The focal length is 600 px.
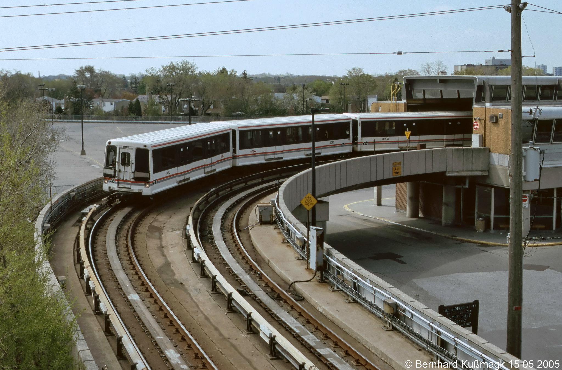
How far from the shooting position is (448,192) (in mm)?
40250

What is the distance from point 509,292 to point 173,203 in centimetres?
1855

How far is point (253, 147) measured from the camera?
1344 inches

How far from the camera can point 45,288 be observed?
48.2 ft

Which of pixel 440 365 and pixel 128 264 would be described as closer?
pixel 440 365

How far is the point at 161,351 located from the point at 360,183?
20.7 metres

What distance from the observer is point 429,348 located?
1213cm

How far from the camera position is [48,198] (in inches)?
1252

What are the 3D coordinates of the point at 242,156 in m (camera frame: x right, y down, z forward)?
(-2.17, -1.62, 33.56)

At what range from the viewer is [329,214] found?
45.0 metres

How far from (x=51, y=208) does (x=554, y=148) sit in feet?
94.2

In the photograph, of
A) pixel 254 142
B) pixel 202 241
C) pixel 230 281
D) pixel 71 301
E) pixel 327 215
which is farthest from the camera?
pixel 254 142

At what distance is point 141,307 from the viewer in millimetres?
15984

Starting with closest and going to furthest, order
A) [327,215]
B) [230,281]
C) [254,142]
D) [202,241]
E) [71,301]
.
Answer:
[71,301], [230,281], [202,241], [327,215], [254,142]

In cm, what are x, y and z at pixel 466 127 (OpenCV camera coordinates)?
(1312, -408, 4219)

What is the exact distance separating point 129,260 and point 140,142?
23.2ft

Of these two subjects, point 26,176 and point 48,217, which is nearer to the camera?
point 26,176

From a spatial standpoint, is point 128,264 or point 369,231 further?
point 369,231

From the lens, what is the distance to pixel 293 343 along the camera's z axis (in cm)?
1375

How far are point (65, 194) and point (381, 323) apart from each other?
57.7 feet

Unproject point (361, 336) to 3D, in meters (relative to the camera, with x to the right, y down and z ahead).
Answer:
(1.80, 3.39, 13.29)

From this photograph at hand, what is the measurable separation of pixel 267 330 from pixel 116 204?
15533 millimetres

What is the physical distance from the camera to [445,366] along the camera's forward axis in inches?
457
